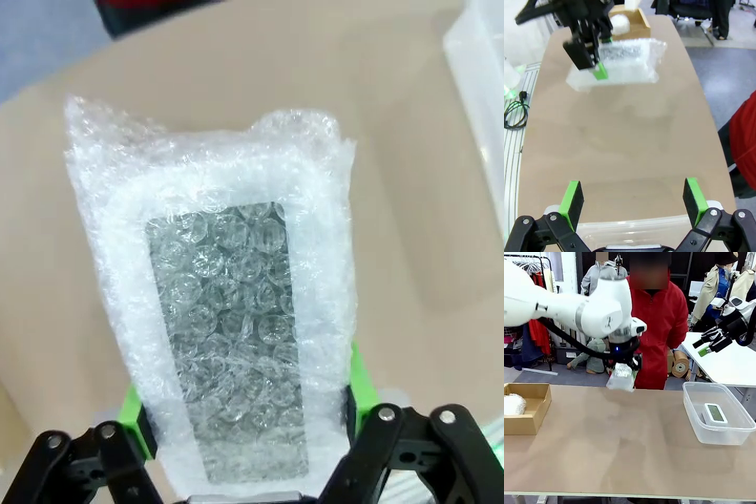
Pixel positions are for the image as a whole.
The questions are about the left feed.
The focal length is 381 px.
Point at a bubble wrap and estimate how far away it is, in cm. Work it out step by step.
Location: (221, 327)
Edge pixels: (103, 297), (355, 294)
Size in pixels = √((355 - 103)² + (297 - 294)²) = 252 px
Physical size ≈ 7.5 cm
Distance = focal length · physical size / size in pixels = 381 · 7.5 / 252 = 11.3 cm
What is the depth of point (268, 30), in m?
0.346
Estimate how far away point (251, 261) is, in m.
0.104
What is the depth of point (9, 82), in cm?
118.8
